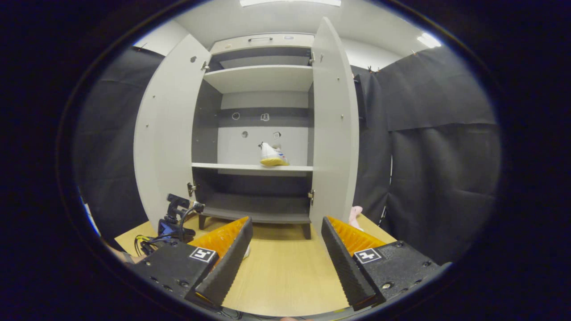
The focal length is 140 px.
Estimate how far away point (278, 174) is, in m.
0.731
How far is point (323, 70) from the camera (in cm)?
32.3
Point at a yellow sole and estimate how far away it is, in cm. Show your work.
Position in the image: (270, 162)
Opposite edges: (260, 161), (284, 161)
Span in pixels = 284 - 260 = 24 px
Physical span ≈ 7.9 cm
Depth = focal length · physical span / span in pixels = 140 · 7.9 / 24 = 46.1 cm
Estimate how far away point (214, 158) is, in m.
0.697
